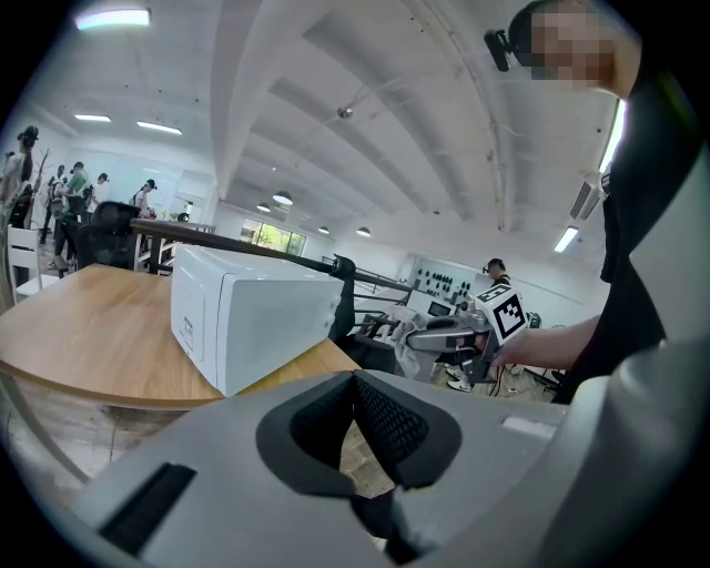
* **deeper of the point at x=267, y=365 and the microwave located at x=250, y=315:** point at x=267, y=365
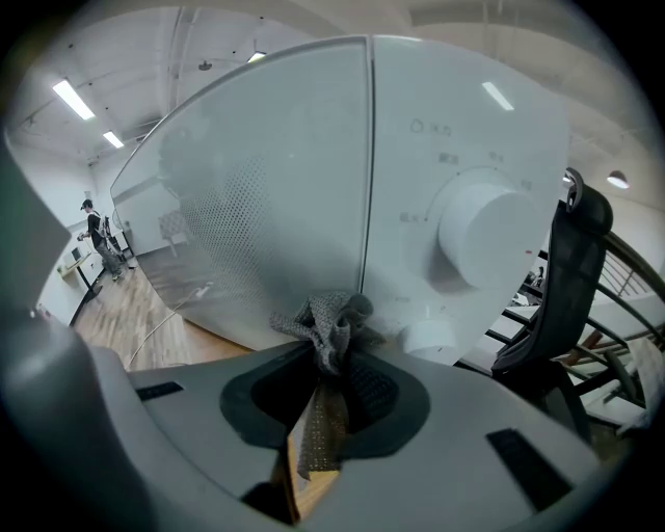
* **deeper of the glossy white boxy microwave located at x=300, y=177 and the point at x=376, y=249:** point at x=376, y=249
